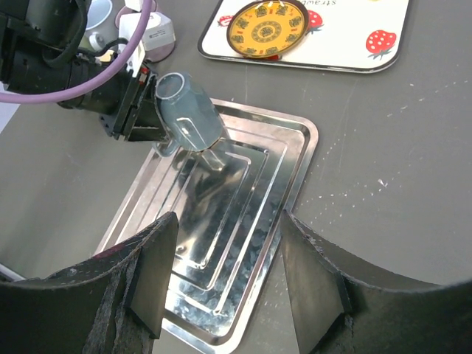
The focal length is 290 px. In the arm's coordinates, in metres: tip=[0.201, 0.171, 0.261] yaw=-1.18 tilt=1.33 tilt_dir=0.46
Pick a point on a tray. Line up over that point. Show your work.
Tray: pixel (228, 195)
Where the gripper would land: (285, 278)
Offset right in the image ~ -0.074 m
Offset up in the image ~ 0.123 m
Image right, in the arm's axes = (cos(yaw), sin(yaw)) = (cos(-1.18), sin(-1.18)) = (0.381, -0.925)
Image up, in the arm's axes = (-sin(yaw), cos(yaw)) = (0.925, 0.381)
Move = offset right * image right + offset up * image up = -0.074 * (0.381, -0.925) + 0.123 * (0.925, 0.381) = (0.086, 0.115) m
Goal = tip + move = (0.201, 0.171) + (0.086, 0.115) = (0.287, 0.286) m
Length of the move = sqrt(0.086**2 + 0.115**2) = 0.144 m
Lined up before moving (within 0.02 m)? 0.144 >= 0.02, so no
